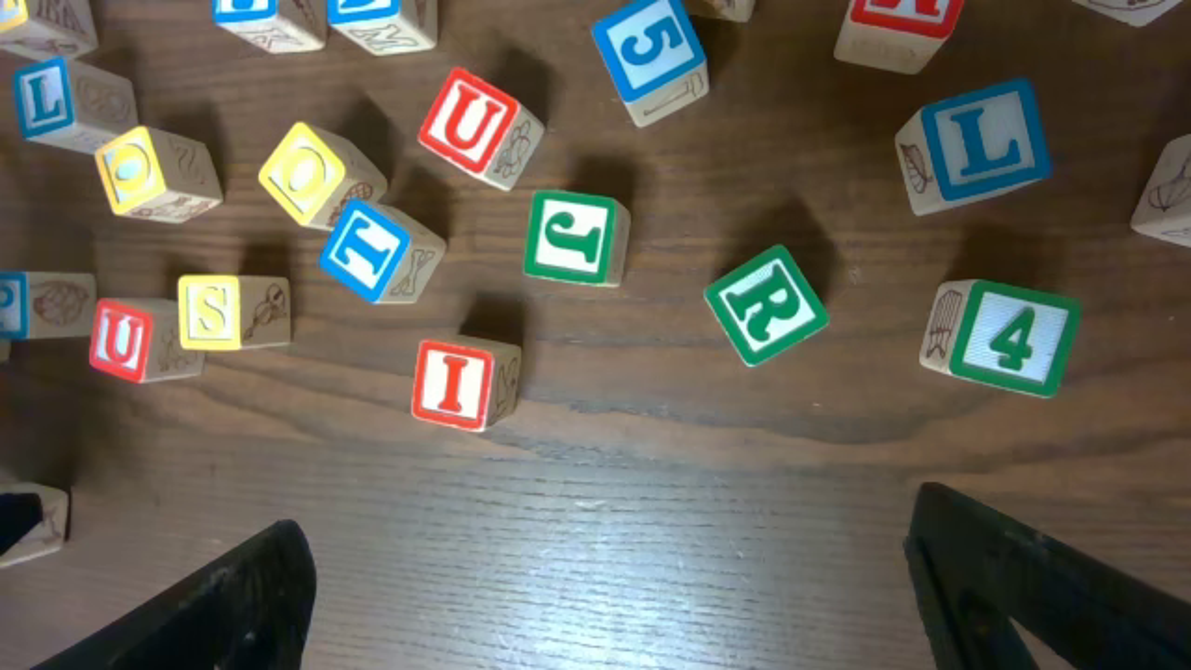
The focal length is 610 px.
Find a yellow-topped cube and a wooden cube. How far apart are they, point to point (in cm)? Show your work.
Yellow-topped cube: at (233, 308), depth: about 24.0 cm
Wooden cube: at (469, 365), depth: about 21.8 cm
Gap in the image plane: about 10.2 cm
Depth gap = 24.0 - 21.8 = 2.2 cm
Distance = sqrt(gap in the image plane^2 + depth gap^2) = sqrt(10.2^2 + 2.2^2) = 10.4 cm
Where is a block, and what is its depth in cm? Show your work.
Pixel: (974, 155)
Edges: (957, 98), (986, 198)
Size in the image = sqrt((986 - 957)^2 + (198 - 98)^2) = 104 px
Actual size: about 3.1 cm
Distance from the camera = focal length * actual size / size in the image = 610 * 3.1 / 104 = 18.2 cm
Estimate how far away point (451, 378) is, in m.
0.22
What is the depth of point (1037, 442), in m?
0.20
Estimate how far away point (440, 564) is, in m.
0.26
